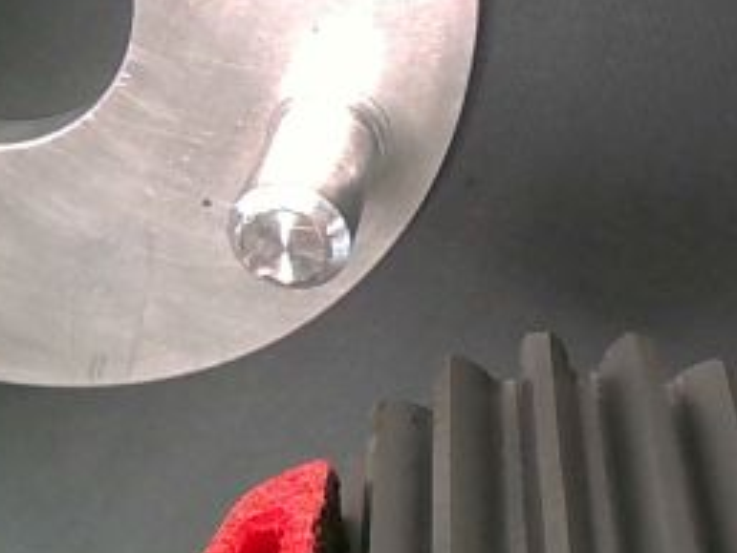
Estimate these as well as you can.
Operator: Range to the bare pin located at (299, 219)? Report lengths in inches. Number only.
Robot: 4.8
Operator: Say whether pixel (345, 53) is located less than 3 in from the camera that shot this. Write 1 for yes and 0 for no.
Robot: 0
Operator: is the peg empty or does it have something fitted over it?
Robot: Empty, nothing on it
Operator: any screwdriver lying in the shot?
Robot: No, none in view
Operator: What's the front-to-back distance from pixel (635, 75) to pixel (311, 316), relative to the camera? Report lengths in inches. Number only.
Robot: 0.9
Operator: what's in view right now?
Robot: A silver metal plate with a pin on it, a dark grey toothed gear and part of a red object, on a dark grey surface.
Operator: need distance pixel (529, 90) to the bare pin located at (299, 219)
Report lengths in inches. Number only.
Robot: 1.4
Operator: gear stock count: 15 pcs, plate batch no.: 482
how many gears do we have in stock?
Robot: There are 15 pcs of the gear in stock.
